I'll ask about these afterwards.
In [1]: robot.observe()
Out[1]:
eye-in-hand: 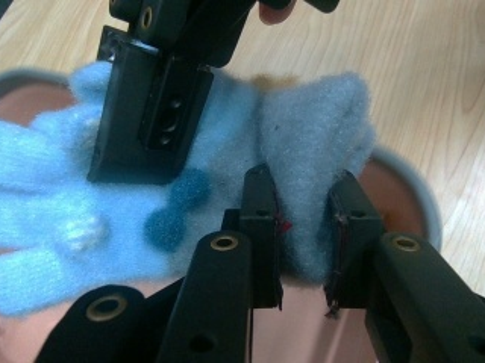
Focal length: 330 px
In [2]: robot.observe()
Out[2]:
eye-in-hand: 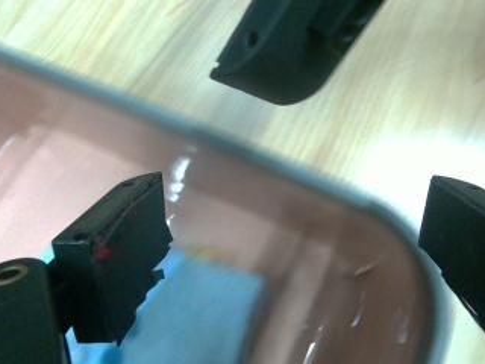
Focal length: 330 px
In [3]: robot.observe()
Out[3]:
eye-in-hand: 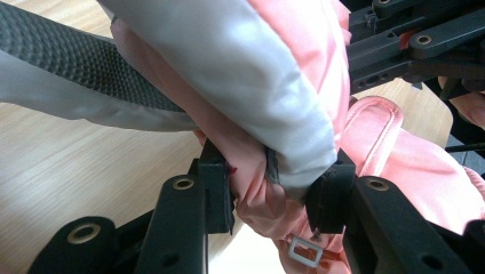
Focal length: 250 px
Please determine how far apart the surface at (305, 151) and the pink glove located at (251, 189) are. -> About 24mm
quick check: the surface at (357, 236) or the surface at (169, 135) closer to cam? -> The surface at (357, 236)
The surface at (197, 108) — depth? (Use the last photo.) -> About 81mm
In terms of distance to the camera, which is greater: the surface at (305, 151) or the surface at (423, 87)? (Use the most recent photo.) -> The surface at (423, 87)
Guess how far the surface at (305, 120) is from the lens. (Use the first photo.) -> About 93mm
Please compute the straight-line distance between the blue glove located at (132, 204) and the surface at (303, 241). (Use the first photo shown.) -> About 70mm
